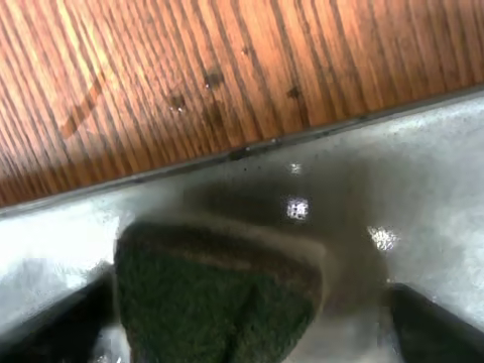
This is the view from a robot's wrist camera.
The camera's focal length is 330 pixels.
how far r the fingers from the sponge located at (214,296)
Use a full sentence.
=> The separation between the fingertips and the sponge located at (214,296) measures 13 mm.
